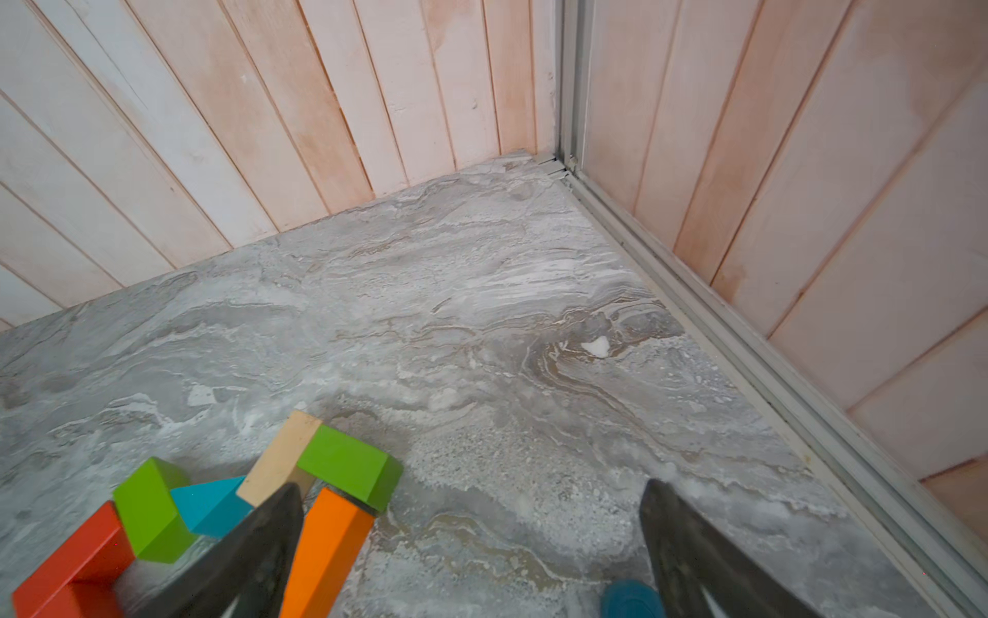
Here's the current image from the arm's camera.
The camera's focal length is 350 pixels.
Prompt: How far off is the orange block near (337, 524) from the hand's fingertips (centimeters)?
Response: Close to 16 cm.

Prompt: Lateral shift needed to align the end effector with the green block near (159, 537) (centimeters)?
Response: Estimate: 21 cm left.

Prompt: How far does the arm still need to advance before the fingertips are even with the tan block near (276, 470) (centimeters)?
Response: The tan block near (276, 470): 10 cm.

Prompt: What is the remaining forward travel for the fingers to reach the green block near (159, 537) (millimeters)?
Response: The green block near (159, 537): 74 mm.

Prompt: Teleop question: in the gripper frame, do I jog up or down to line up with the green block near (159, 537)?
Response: It's down in the gripper's frame.

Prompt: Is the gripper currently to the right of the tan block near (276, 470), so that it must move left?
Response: Yes.

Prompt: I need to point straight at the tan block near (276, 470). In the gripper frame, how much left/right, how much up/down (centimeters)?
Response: It's 14 cm left and 11 cm down in the gripper's frame.

